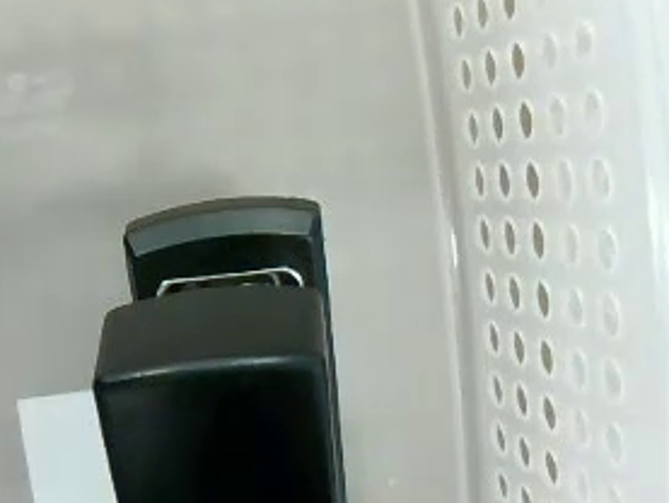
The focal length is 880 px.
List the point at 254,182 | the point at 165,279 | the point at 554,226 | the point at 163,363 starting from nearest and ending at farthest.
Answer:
the point at 163,363, the point at 165,279, the point at 554,226, the point at 254,182

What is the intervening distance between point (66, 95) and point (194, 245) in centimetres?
7.0

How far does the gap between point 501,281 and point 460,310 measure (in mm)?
18

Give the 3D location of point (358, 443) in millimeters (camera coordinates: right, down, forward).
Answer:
(6, 46, 208)

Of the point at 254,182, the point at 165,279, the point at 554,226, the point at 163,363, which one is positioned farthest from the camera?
the point at 254,182

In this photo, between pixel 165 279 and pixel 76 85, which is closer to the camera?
pixel 165 279

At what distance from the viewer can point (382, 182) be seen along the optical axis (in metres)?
0.204

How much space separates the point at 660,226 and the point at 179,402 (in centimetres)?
8.8

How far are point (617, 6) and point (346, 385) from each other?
0.354ft

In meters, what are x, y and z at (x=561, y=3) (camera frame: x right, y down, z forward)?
(0.043, -0.046, 0.154)

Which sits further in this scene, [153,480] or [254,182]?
[254,182]

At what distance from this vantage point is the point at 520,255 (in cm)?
18.7

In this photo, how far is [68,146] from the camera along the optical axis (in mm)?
186

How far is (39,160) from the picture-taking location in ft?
0.605

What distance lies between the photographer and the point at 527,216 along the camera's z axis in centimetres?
18.1

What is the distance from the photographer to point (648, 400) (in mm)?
147

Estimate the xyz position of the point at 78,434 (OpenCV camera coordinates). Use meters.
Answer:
(-0.058, 0.041, 0.191)

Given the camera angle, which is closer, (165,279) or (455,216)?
(165,279)

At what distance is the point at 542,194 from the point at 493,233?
0.025 meters

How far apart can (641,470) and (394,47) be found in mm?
108

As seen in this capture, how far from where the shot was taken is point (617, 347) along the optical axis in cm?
15.5

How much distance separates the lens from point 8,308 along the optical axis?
0.607ft

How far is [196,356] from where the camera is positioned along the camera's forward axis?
0.310 ft
